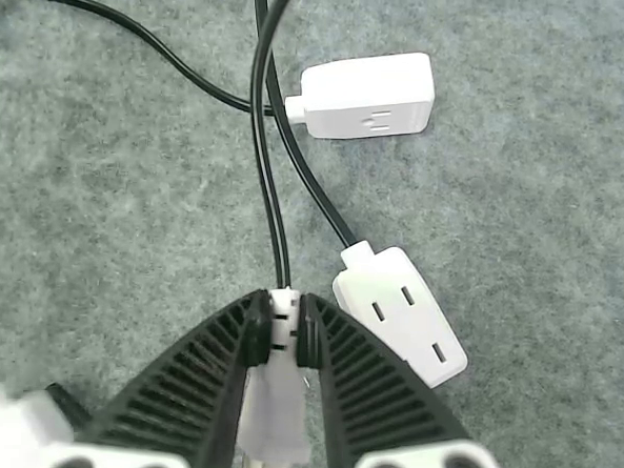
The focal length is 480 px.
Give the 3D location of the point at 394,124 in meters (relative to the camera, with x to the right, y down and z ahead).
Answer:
(0.033, -0.044, 0.192)

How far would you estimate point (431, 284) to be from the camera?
190 mm

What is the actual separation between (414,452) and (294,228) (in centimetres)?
12.3

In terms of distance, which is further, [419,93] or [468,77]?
[468,77]

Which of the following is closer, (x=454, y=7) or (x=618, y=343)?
(x=618, y=343)

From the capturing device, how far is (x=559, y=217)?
0.202 m

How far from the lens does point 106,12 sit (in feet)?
0.678

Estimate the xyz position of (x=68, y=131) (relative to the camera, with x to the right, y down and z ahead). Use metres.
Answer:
(-0.100, -0.042, 0.196)

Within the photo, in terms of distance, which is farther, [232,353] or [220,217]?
[220,217]

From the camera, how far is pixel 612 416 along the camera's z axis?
182mm

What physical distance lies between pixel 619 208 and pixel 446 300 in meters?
0.087

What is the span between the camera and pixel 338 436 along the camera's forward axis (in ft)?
0.279

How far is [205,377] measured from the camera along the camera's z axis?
3.79 inches

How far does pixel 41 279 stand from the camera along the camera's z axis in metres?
0.181

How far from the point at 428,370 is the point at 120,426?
11.1cm

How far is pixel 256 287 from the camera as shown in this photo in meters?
0.186

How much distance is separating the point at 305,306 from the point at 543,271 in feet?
0.390

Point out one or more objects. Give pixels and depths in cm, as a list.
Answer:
- white outlet socket [403, 312]: 17.0 cm
- white two-prong plug [275, 382]: 12.6 cm
